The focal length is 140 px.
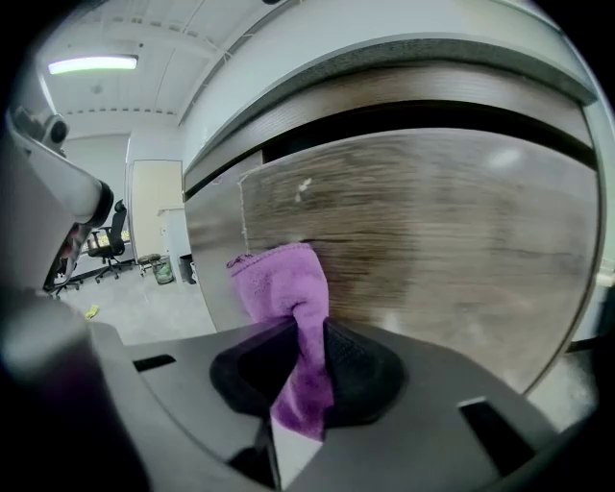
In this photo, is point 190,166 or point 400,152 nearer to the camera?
point 400,152

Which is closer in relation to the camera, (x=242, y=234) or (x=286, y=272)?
(x=286, y=272)

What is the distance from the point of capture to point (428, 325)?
0.077 meters

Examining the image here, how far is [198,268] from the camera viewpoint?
1.264 ft

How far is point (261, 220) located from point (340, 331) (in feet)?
0.351

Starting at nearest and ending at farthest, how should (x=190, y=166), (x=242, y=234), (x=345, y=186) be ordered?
(x=345, y=186), (x=242, y=234), (x=190, y=166)

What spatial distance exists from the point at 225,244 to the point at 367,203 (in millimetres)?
253

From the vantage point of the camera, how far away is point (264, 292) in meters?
0.105

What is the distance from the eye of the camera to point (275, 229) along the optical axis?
12.0cm

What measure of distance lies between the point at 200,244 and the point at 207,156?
22.0 cm

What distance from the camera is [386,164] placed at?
75mm

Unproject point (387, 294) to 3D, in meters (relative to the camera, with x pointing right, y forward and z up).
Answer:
(0.053, 0.089, -0.032)

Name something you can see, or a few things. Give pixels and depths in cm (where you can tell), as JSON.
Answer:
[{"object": "ceiling light", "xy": [92, 64]}, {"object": "office chair", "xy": [109, 241]}, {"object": "purple cloth", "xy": [281, 282], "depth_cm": 10.4}]

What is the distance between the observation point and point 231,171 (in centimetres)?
20.4

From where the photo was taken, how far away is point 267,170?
11.3 cm

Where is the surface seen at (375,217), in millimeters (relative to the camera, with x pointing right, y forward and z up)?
(41, 84, 18)

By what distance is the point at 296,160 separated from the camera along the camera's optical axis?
10.0 centimetres

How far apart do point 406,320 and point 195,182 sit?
0.466 metres
